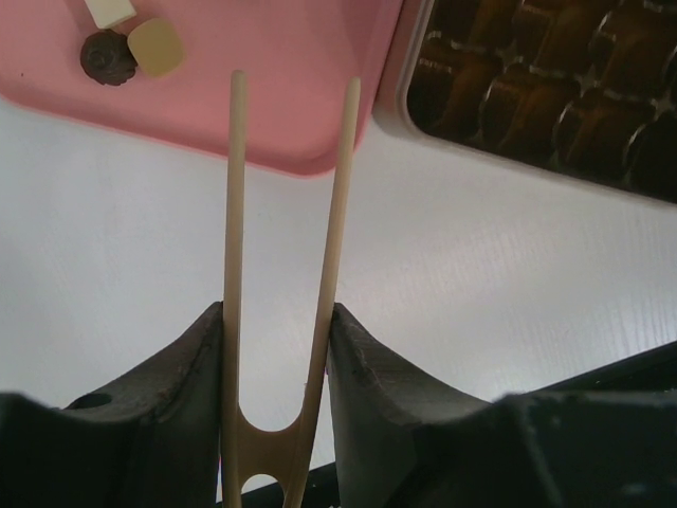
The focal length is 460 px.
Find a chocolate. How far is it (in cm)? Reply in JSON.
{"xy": [107, 58], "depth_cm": 23.9}
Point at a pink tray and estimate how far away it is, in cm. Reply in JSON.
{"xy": [304, 42], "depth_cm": 25.6}
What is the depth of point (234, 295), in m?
0.136
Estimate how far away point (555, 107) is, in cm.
23.1
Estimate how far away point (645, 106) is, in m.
0.232
